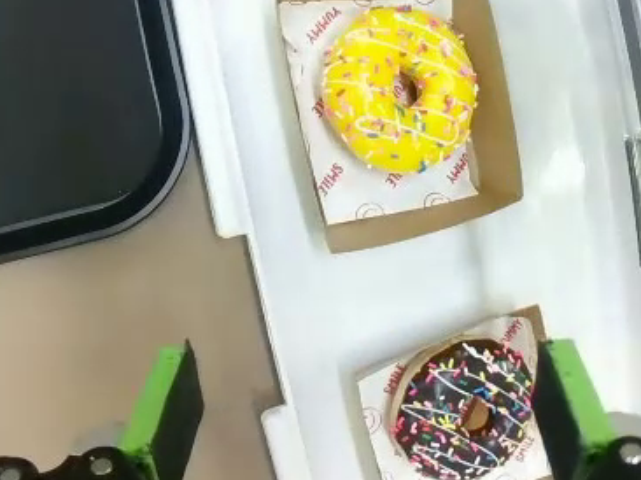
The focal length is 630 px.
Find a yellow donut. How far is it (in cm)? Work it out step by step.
Pixel: (394, 137)
Edge pixels: (345, 33), (458, 146)
Size in pixels = √((458 − 345)² + (146 − 33)²) = 160 px
Real size ≈ 8.9 cm
Distance = focal length × real size / size in pixels = 630 × 8.9 / 160 = 35.0 cm
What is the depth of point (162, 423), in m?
0.115
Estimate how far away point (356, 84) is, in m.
0.323
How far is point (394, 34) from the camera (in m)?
0.333
